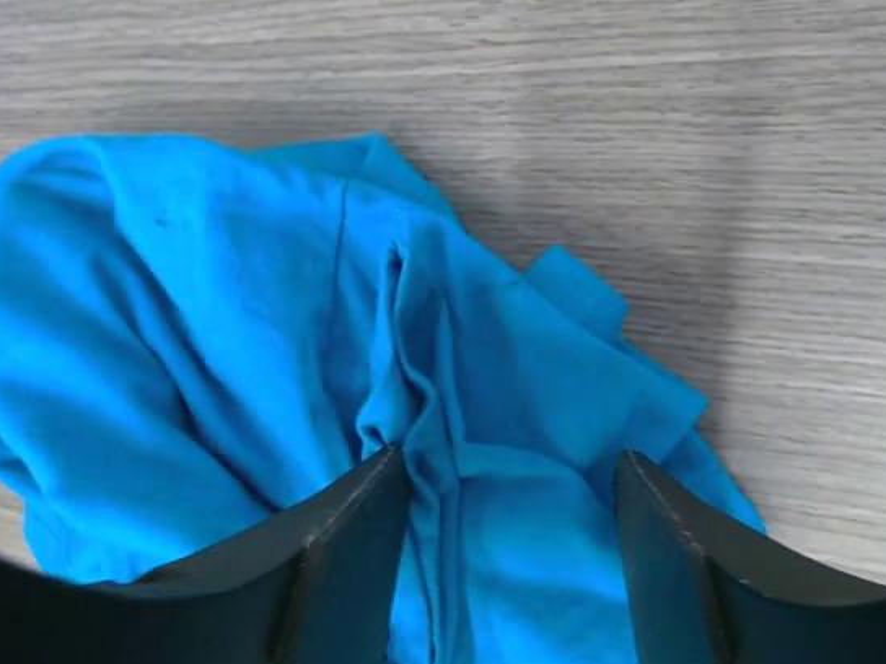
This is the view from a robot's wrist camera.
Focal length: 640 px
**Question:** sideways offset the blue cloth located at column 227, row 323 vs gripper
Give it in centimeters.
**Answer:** 6.1 centimeters to the left.

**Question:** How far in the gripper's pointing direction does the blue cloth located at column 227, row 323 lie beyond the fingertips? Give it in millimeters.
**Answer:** Roughly 16 millimeters.

